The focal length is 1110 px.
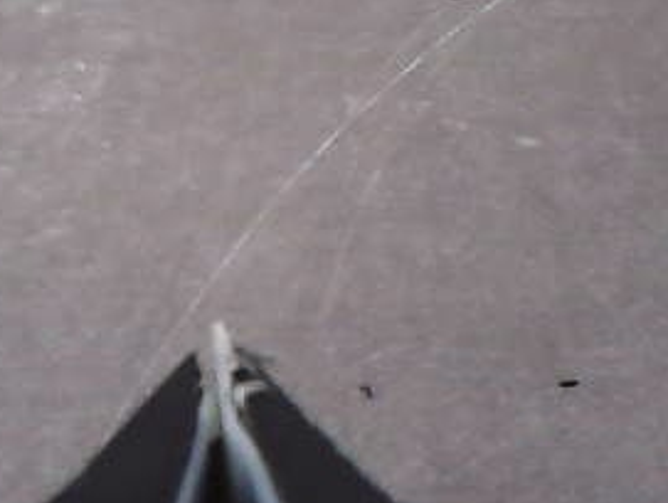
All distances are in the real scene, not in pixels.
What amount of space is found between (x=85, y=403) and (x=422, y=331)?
3.73 inches

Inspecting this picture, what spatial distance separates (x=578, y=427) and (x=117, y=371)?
0.12m

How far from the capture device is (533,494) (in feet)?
0.89

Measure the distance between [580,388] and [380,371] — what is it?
0.05 metres

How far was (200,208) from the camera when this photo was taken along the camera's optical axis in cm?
36.3

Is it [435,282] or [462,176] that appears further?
[462,176]

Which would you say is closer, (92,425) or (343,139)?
(92,425)

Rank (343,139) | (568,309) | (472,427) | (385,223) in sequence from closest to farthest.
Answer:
(472,427), (568,309), (385,223), (343,139)

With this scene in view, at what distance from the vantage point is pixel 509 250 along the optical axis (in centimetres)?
34.2

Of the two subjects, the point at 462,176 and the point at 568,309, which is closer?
the point at 568,309

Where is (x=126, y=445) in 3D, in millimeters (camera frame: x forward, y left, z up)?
(103, 19, -18)

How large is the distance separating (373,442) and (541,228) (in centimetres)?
10.2

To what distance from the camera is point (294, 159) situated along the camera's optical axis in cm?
38.5

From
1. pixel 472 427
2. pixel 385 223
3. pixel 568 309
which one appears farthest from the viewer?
pixel 385 223

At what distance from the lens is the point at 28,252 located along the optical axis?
34.5cm

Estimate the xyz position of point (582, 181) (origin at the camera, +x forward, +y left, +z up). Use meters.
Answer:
(0.370, -0.080, 0.023)

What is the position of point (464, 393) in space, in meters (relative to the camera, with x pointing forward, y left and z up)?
(0.297, -0.033, -0.036)

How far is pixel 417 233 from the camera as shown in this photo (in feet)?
1.15

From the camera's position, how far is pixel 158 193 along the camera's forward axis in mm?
370

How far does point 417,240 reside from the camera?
348mm

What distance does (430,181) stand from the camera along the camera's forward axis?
0.37m

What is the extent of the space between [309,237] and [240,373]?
0.748ft
